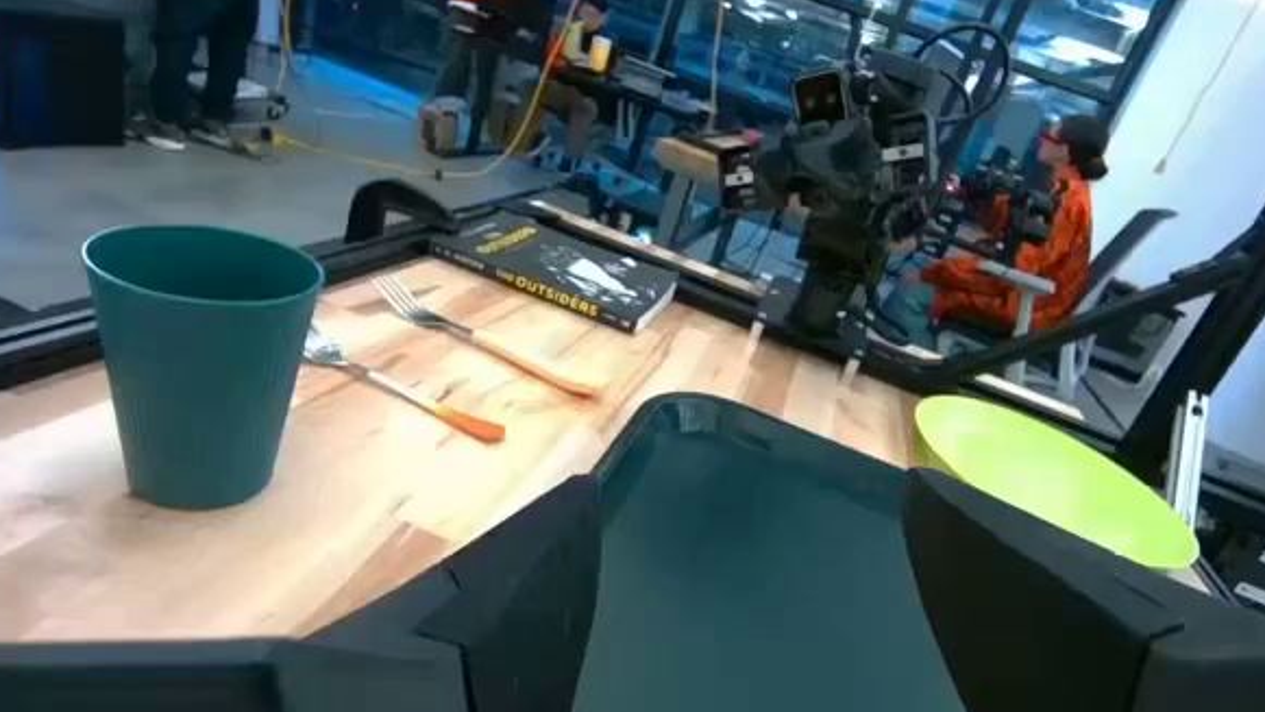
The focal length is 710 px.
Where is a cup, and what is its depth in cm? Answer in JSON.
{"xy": [192, 403], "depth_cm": 27.4}
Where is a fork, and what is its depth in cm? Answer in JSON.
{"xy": [410, 308], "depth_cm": 54.6}
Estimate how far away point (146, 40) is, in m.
2.931
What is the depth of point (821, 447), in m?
0.500
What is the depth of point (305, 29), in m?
4.454
